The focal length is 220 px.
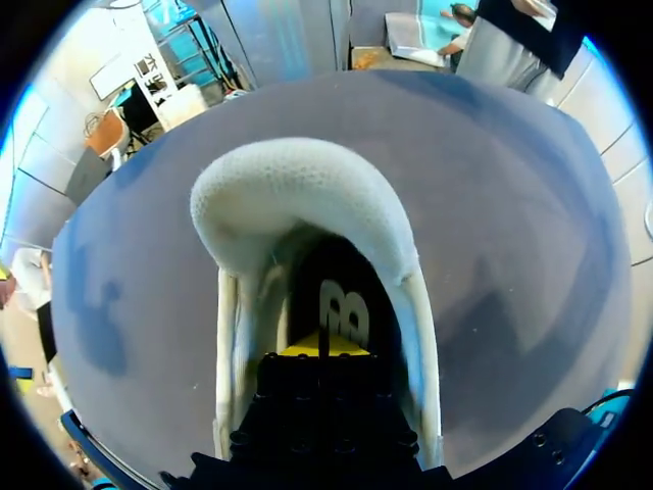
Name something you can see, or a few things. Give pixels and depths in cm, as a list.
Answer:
- insole (342, 306): 10.5 cm

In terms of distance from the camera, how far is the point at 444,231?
0.145 meters

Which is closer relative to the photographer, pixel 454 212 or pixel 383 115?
pixel 454 212

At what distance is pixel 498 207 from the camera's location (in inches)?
5.65

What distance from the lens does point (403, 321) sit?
56mm

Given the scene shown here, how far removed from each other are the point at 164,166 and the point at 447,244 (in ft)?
1.002

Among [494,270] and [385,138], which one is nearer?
[494,270]

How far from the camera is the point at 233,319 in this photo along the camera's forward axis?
0.196ft

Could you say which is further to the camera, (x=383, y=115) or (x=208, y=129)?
(x=208, y=129)

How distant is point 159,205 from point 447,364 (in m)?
0.306

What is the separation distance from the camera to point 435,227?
0.481ft

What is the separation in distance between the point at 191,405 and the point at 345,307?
0.597ft

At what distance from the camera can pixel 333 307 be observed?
10.6 centimetres

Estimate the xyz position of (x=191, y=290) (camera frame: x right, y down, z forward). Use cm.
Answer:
(-11.4, 3.5, 15.6)

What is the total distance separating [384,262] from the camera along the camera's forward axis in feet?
0.155

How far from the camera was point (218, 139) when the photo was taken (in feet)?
0.623

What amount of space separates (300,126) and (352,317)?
0.174m

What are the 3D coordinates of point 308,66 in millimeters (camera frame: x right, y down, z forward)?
(-41, -455, 393)
